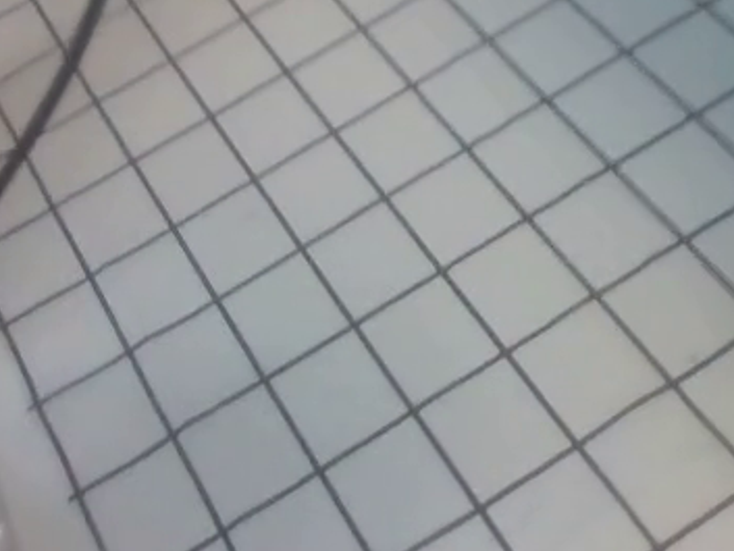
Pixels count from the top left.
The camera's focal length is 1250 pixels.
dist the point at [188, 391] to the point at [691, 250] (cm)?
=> about 19.5 cm
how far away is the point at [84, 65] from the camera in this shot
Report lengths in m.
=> about 0.614 m
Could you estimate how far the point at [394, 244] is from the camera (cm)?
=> about 49.6 cm
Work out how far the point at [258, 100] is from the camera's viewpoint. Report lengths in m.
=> about 0.568 m
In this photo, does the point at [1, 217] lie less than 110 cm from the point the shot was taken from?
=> yep
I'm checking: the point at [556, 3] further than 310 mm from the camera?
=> yep
